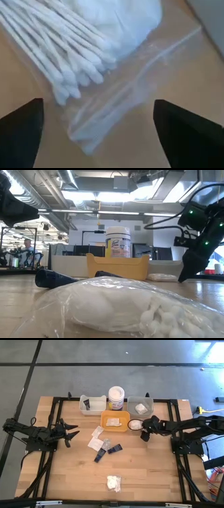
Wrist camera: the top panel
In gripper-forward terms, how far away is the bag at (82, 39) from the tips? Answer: Roughly 1.6 centimetres.
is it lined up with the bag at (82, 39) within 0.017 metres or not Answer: No.
